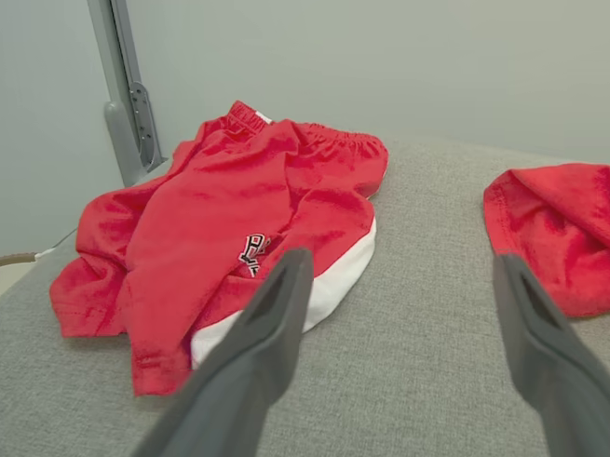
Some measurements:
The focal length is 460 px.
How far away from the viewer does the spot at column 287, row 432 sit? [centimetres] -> 21.1 cm
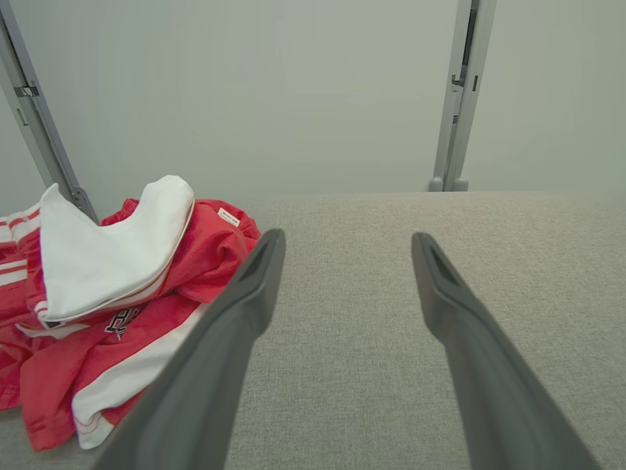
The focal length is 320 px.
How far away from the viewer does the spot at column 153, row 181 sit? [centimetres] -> 88.1 cm
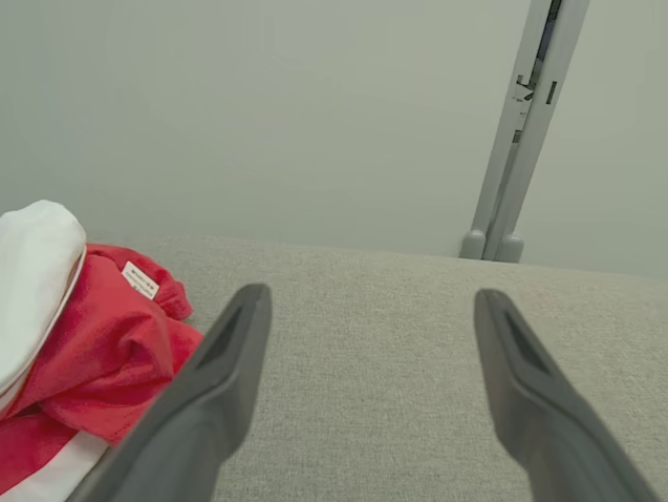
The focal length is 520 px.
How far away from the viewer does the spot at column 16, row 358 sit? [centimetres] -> 22.1 cm
